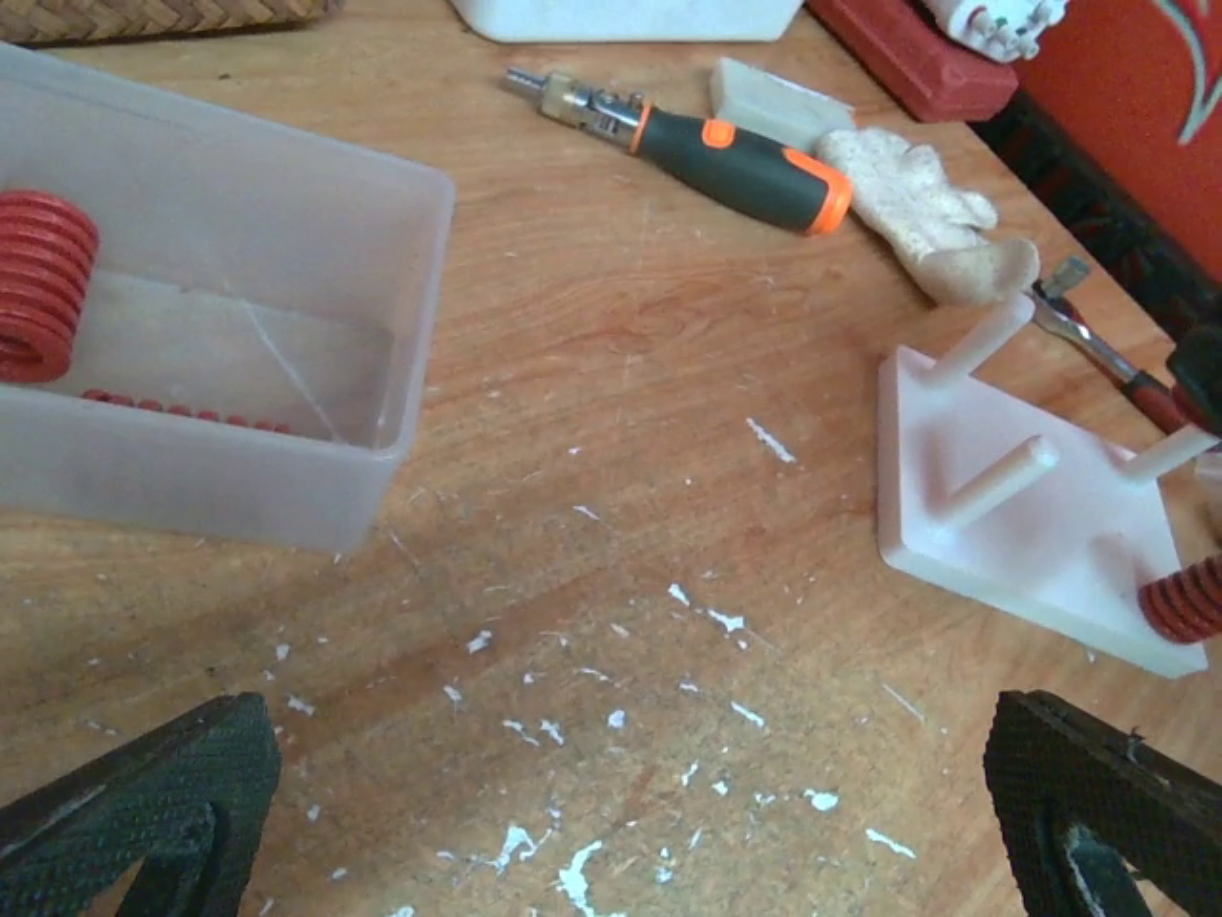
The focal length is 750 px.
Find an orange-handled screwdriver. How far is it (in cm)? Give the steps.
Pixel: (766, 180)
Endpoints: (508, 76), (845, 211)
Size in the image = sqrt((845 - 508)^2 + (211 - 76)^2) = 363 px
True size: about 18.7 cm
Depth = focal length * true size / size in the image = 750 * 18.7 / 363 = 38.6 cm
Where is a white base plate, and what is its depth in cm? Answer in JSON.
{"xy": [1062, 554], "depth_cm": 32.8}
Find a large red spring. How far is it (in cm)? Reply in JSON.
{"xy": [48, 237], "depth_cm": 21.7}
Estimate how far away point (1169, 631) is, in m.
0.317
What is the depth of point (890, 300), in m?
0.412
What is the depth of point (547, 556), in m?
0.255
